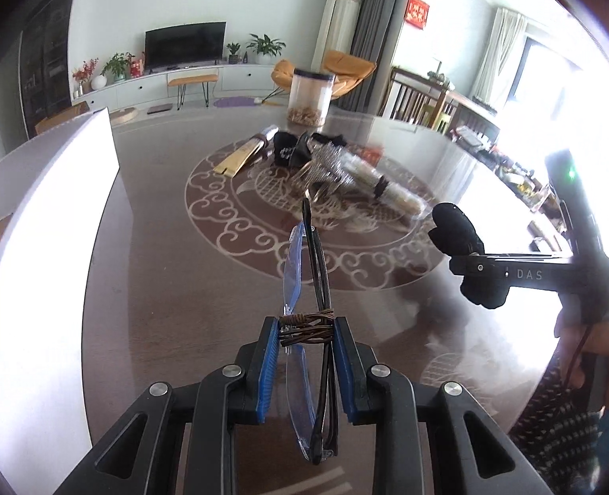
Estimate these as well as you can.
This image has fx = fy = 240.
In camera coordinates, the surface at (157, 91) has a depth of 187.3 cm.
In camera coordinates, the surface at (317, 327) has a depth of 12.1 cm.
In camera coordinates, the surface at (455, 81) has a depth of 223.0 cm.
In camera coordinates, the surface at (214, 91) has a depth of 214.9 cm.
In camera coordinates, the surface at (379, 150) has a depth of 43.2 cm.
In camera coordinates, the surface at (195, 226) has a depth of 21.6 cm.
